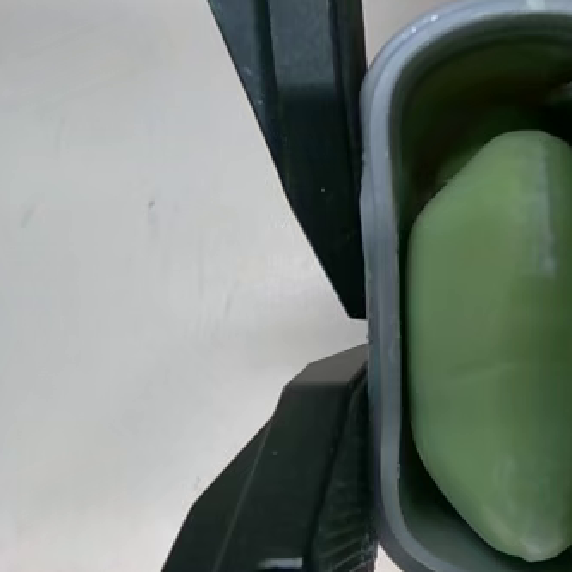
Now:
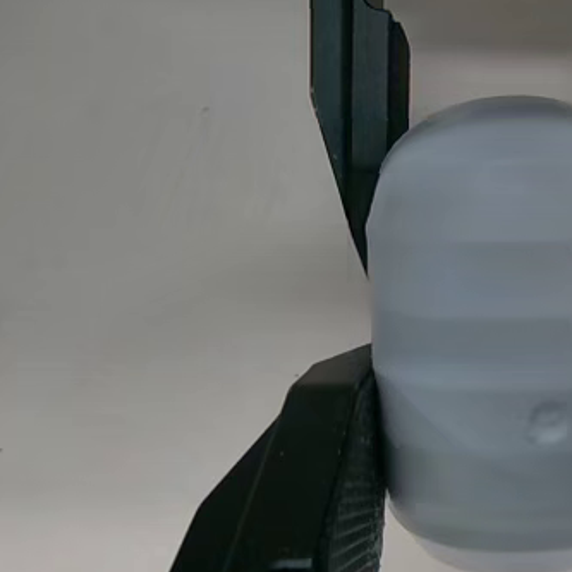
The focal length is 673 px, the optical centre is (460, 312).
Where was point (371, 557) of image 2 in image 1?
on the gripper
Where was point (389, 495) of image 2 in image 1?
on the gripper
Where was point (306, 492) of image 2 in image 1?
on the gripper
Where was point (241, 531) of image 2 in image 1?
on the gripper
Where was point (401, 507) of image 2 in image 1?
on the gripper
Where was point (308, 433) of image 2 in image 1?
on the gripper
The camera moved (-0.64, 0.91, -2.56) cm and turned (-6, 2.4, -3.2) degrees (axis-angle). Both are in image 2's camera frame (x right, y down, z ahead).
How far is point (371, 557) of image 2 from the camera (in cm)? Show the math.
Same point in image 1: it moves with the camera, so can't triangulate
Depth by eye: about 8.0 cm
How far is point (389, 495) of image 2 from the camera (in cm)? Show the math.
Same point in image 1: it moves with the camera, so can't triangulate
Depth by eye: about 8.9 cm
